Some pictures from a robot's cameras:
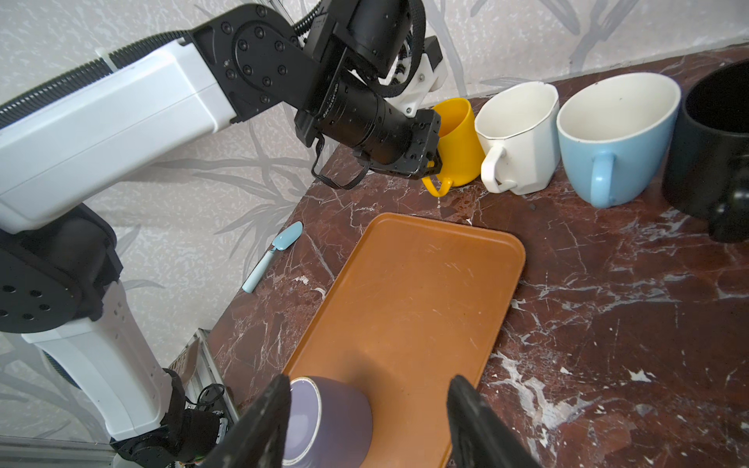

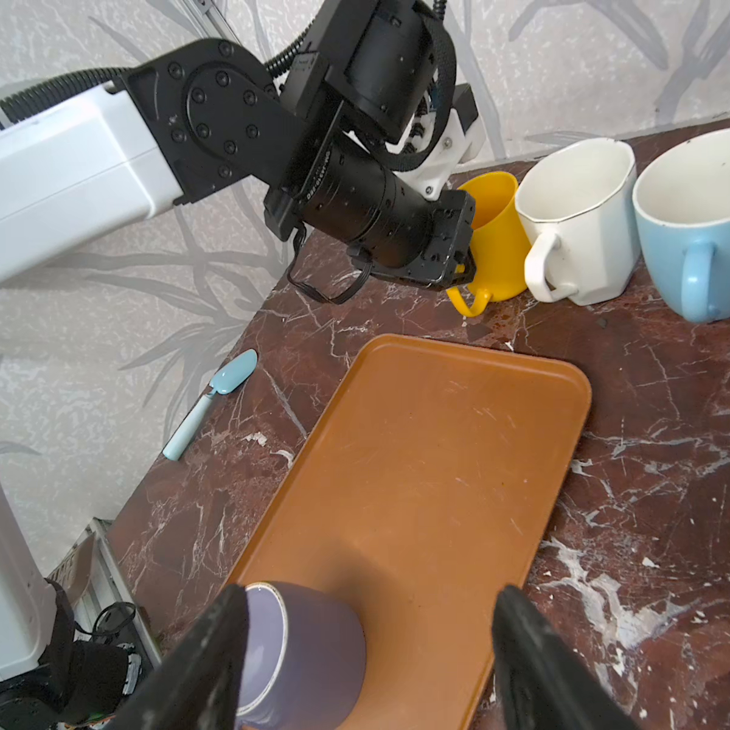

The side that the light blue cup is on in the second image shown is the right.
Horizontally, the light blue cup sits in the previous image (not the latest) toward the right.
